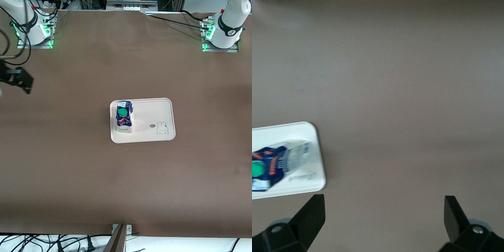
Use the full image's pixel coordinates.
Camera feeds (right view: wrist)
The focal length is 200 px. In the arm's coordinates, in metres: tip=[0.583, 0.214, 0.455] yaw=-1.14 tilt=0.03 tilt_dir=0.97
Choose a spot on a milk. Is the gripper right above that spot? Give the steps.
Milk: at (262, 168)
Where the gripper would land: (397, 132)
Offset right in the image ≈ -0.288 m
Offset up in the image ≈ -0.050 m
Image right, in the arm's axes = (cos(yaw), sin(yaw)) = (cos(-1.14), sin(-1.14)) = (0.418, -0.909)
Image up, in the arm's axes = (-sin(yaw), cos(yaw)) = (0.909, 0.418)
Move = offset right * image right + offset up * image up = -0.288 * (0.418, -0.909) + (-0.050) * (0.909, 0.418) = (-0.166, 0.241) m
New position = tip + move = (0.583, 0.214) + (-0.166, 0.241) = (0.417, 0.455) m
Length of the move = sqrt((-0.166)^2 + 0.241^2) = 0.293 m
Lined up (within 0.02 m)? 0.293 >= 0.02, so no
